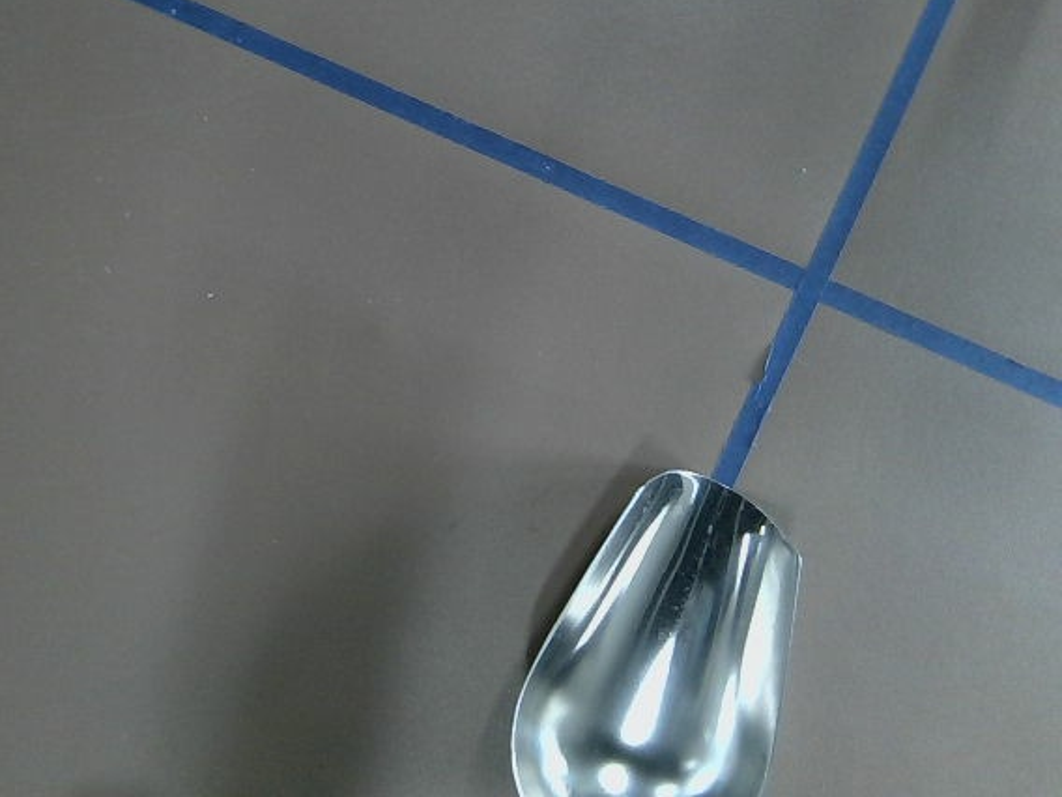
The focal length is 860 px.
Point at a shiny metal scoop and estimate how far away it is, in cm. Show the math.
Pixel: (653, 689)
Opposite edges: (556, 626), (784, 661)
Size in pixels = √((784 - 556)² + (661 - 626)²) = 231 px
Actual size ≈ 9.1 cm
Depth = focal length × actual size / size in pixels = 860 × 9.1 / 231 = 33.9 cm
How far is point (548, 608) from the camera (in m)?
0.356
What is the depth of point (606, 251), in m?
0.356
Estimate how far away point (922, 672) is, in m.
0.352
